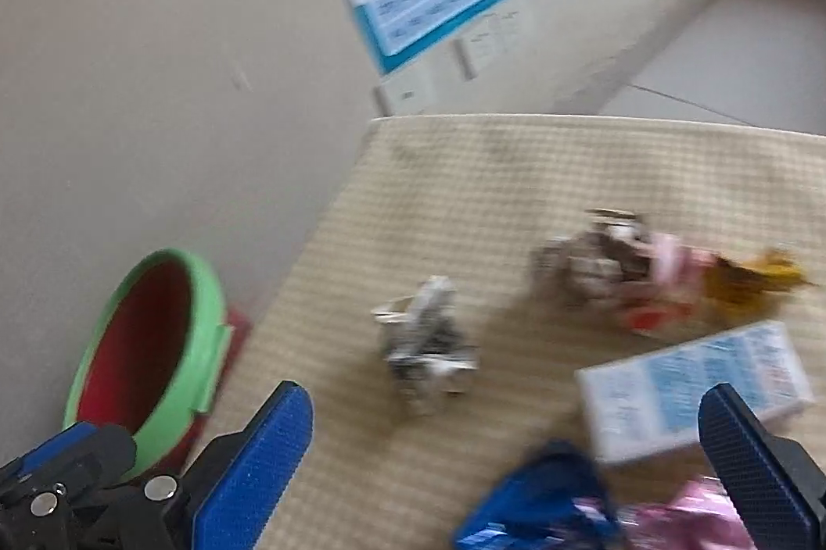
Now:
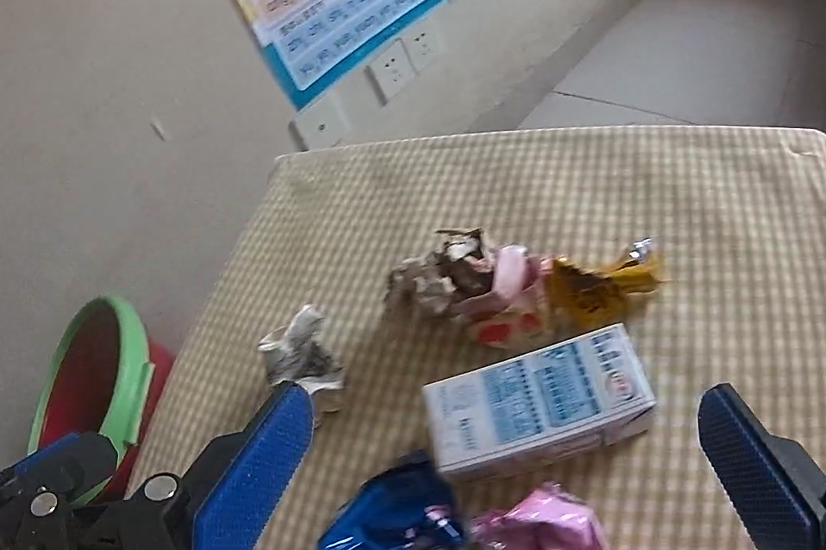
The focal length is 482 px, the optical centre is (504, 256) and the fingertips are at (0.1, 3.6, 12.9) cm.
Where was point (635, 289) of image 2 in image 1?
[777, 288]
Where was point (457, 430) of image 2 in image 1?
[617, 419]
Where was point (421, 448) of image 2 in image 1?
[563, 436]
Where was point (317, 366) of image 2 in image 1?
[442, 343]
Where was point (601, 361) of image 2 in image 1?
[758, 355]
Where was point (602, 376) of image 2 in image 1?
[760, 370]
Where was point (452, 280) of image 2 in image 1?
[615, 263]
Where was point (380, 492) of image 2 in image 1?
[523, 482]
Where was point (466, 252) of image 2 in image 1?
[629, 235]
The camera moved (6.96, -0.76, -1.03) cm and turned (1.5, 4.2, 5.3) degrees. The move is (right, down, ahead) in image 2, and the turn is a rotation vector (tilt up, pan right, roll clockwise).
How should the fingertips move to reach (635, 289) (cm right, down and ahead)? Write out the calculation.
In image 1: (777, 288)
Lens distortion: too large to triangulate
Depth ≈ 27.3 cm
Right of the camera ≈ 7.6 cm
Down from the camera ≈ 1.9 cm
Offset = (right, down, depth) - fingertips = (7.6, 1.9, 27.3) - (0.1, 3.6, 12.9) = (7.5, -1.7, 14.4) cm
Between the fingers? no
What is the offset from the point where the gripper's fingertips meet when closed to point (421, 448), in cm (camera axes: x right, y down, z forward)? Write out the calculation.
In image 1: (563, 436)
Lens distortion: small
Corrected for the turn = (563, 436) rotated by (-1.5, -4.2, -5.3) degrees = (545, 444)
Parallax in x = 545 - 421 = 124 px
Pixels from centre = 545 - 504 = 41 px
Depth = (focal length * move right - pixels from centre * move ahead) / parallax = (482 * 6.96 - 41 * (-1.03)) / 124 = (3354.72 - (-42.23)) / 124 = 3396.95 / 124 = 27.4 cm
Right of the camera ≈ -5.0 cm
Down from the camera ≈ 11.6 cm
Offset = (right, down, depth) - fingertips = (-5.0, 11.6, 27.4) - (0.1, 3.6, 12.9) = (-5.1, 8.0, 14.5) cm
Between the fingers? no
